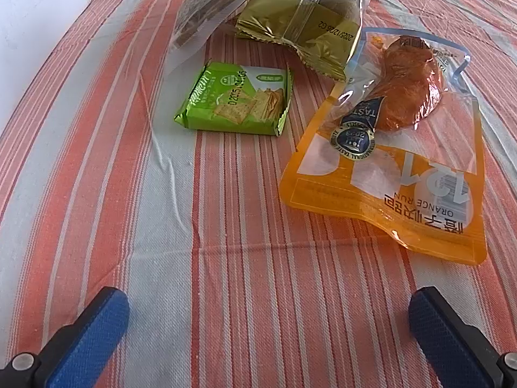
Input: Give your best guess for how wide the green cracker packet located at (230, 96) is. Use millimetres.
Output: 52 mm.
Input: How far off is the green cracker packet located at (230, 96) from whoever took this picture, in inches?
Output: 6.4 in.
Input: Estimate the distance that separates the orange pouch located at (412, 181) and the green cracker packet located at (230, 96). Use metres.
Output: 0.098 m.
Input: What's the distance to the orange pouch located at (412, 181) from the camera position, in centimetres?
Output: 13.5 cm.
